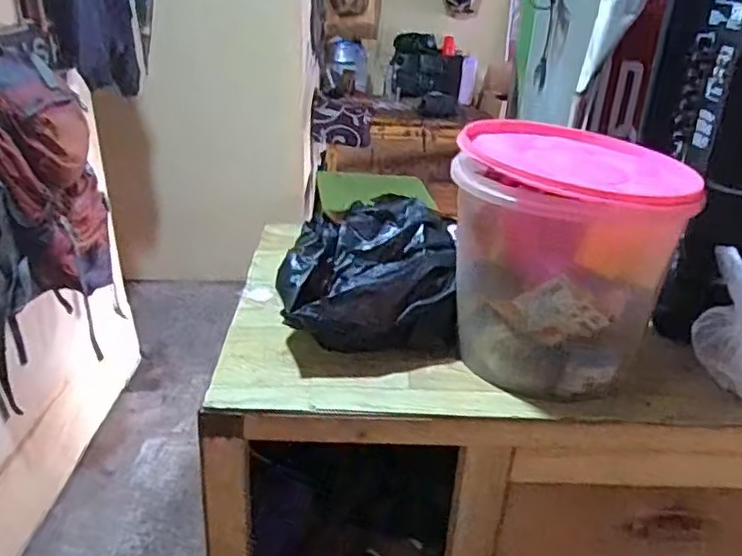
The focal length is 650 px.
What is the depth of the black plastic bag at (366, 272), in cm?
80.9
